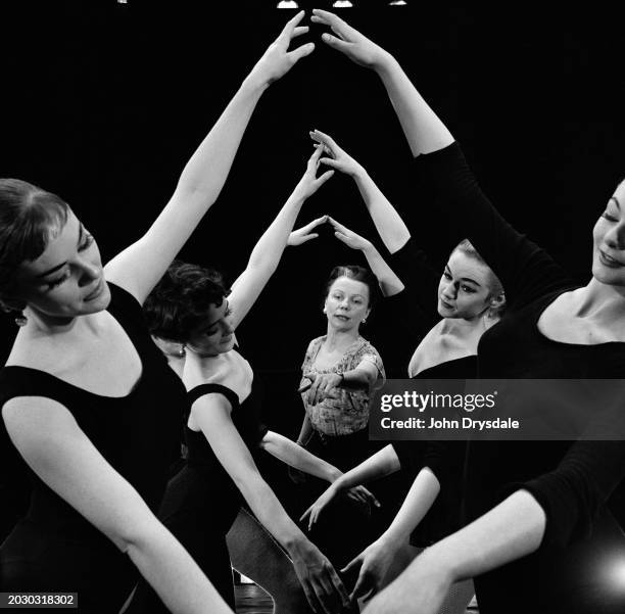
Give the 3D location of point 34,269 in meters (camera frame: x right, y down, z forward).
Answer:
(-0.40, -0.05, 1.18)

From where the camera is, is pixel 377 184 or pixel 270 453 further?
pixel 377 184

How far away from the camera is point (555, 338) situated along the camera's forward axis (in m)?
1.39

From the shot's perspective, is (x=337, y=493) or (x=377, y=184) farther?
(x=377, y=184)

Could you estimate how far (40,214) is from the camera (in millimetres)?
1179

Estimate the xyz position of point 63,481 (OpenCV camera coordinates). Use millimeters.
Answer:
(-340, 238, 1120)

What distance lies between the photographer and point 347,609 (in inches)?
112

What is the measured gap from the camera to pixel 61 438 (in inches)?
44.3

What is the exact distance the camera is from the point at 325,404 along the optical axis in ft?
11.0

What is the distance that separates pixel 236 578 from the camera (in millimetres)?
4203

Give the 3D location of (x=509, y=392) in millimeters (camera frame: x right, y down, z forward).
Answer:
(344, 150, 1434)

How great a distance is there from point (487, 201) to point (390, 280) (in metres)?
1.58

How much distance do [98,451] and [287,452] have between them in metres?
1.71

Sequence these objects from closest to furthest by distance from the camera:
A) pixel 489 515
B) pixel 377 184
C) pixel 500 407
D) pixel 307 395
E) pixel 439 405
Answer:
pixel 489 515 → pixel 500 407 → pixel 439 405 → pixel 307 395 → pixel 377 184

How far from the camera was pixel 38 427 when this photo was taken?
1.14 meters

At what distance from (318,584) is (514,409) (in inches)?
41.8

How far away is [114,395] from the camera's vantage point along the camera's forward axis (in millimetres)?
1292

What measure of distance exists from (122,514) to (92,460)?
9cm

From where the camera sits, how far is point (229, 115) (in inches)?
60.7

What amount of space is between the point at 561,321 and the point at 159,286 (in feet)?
3.53

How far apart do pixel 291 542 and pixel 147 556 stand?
1.15 m

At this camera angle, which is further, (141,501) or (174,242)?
(174,242)

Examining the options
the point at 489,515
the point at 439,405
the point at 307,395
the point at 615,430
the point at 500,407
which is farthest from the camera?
the point at 307,395
